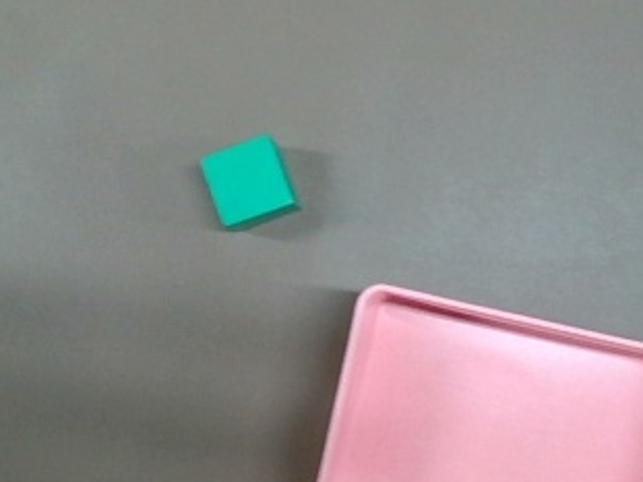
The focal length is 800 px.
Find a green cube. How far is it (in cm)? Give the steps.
Location: (245, 174)
Edge pixels: (236, 146), (262, 220)
Size in pixels = √((262 − 236)² + (220 − 146)²) = 78 px
Real size ≈ 5.2 cm
Depth = focal length × real size ÷ size in pixels = 800 × 5.2 ÷ 78 = 53.3 cm
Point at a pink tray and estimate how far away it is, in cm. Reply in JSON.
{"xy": [497, 439], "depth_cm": 56.6}
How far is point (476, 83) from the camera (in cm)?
56.7
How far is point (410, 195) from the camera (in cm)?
56.9
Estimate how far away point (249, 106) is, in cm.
57.4
